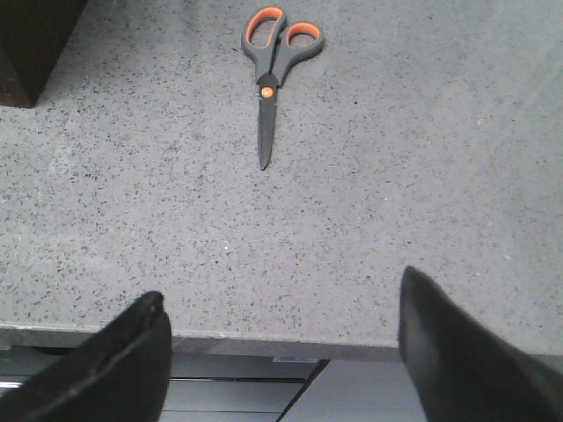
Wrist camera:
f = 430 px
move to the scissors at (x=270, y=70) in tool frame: Left by 0.013 m, up by 0.043 m, forward by 0.311 m.
